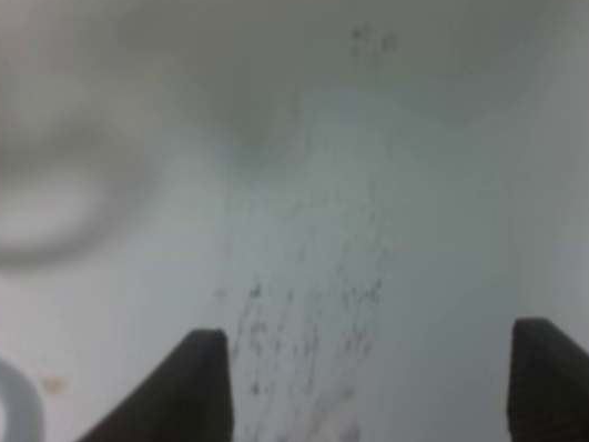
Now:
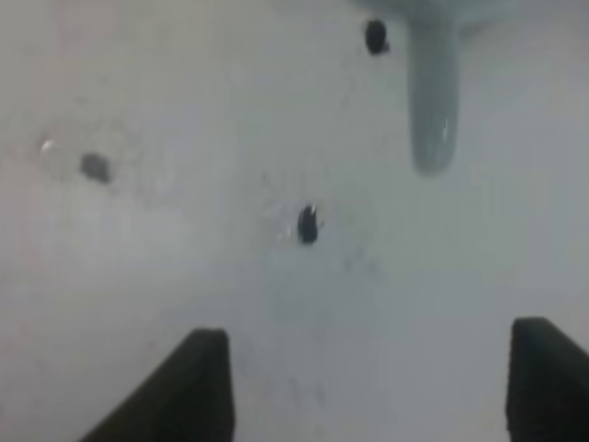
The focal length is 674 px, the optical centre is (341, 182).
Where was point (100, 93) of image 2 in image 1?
out of view
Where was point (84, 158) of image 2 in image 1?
out of view
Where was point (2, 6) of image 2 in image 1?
out of view
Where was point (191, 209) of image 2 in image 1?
out of view
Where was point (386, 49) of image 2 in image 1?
out of view
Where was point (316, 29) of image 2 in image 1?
out of view
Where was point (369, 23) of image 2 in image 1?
out of view
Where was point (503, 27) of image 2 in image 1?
out of view
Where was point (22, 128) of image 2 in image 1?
out of view
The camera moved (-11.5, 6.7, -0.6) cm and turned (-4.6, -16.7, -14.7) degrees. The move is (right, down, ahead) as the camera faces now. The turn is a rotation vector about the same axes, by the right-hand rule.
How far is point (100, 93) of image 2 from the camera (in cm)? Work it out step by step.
In image 1: out of view, so can't triangulate
Estimated depth ≈ 21.6 cm
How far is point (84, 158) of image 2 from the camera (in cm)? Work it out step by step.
In image 1: out of view, so can't triangulate
Estimated depth ≈ 22.3 cm
